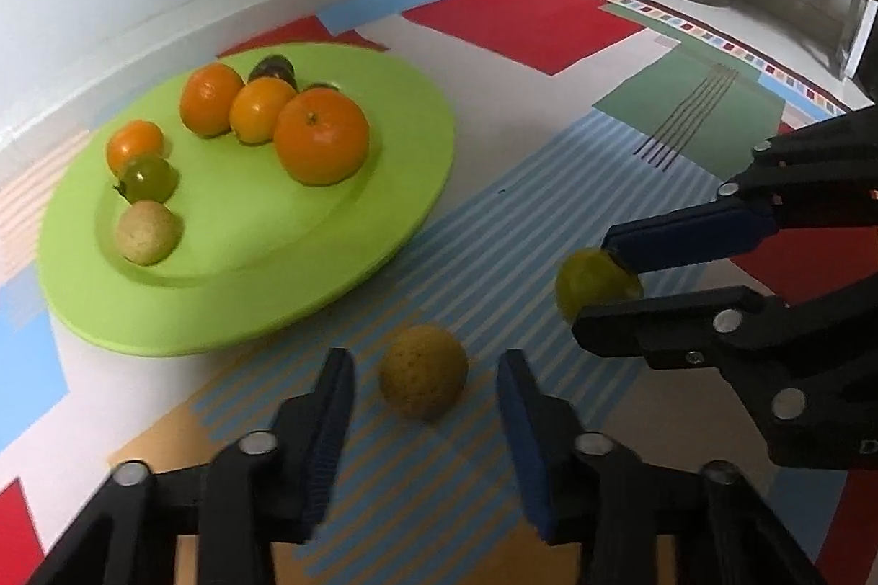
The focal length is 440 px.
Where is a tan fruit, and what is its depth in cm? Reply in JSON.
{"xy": [424, 365], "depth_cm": 11.8}
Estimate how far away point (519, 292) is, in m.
0.159
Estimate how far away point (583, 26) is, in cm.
32.7
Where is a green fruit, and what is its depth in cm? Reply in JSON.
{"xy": [588, 277], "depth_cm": 12.2}
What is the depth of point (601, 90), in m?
0.255
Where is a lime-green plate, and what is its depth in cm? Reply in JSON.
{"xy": [268, 248], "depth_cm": 16.9}
